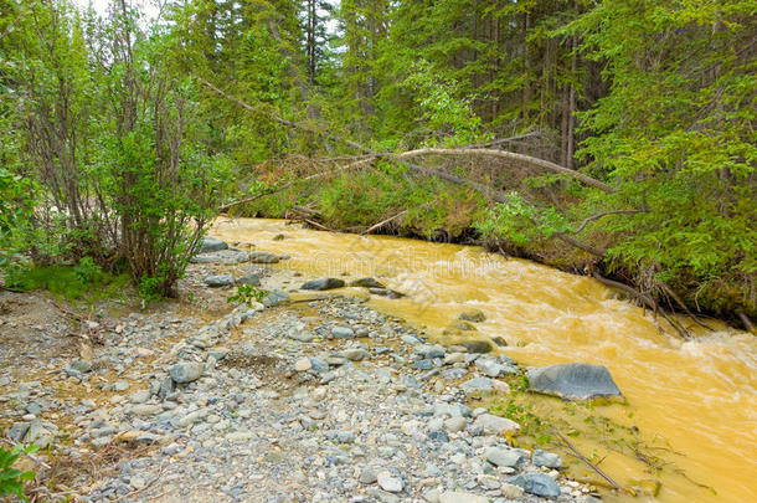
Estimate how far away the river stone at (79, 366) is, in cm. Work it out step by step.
Edge pixels: (70, 363), (91, 369)
Physical size ≈ 23.0 cm
Apparent size = √((91 − 70)² + (369 − 363)²) = 22 px
Focal length ≈ 390 px
Distance = focal length × physical size / apparent size = 390 × 23.0 / 22 = 407.7 cm
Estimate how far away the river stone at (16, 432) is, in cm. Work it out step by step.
Edge pixels: (5, 432), (28, 432)
Physical size ≈ 16.8 cm
Apparent size = 28 − 5 = 23 px
Distance = focal length × physical size / apparent size = 390 × 16.8 / 23 = 284.9 cm
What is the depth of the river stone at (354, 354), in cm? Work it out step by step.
Edge pixels: (342, 354), (369, 354)
Physical size ≈ 35.3 cm
Apparent size = 369 − 342 = 27 px
Distance = focal length × physical size / apparent size = 390 × 35.3 / 27 = 509.9 cm
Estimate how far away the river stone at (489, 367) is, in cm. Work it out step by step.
Edge pixels: (475, 361), (503, 374)
Physical size ≈ 38.8 cm
Apparent size = √((503 − 475)² + (374 − 361)²) = 31 px
Distance = focal length × physical size / apparent size = 390 × 38.8 / 31 = 488.1 cm
